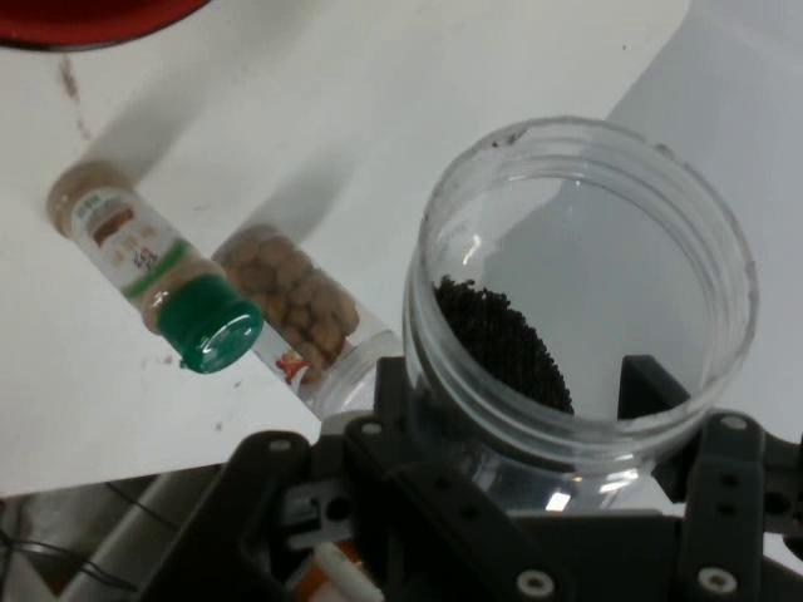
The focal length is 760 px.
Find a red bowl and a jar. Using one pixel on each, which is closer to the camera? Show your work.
Red bowl: pixel (31, 24), depth: about 20.0 cm
Jar: pixel (182, 295), depth: about 29.2 cm
Comparison: 20.0 < 29.2
Answer: red bowl
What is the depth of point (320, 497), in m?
0.14
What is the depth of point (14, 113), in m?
0.28
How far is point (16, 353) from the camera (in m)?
0.37
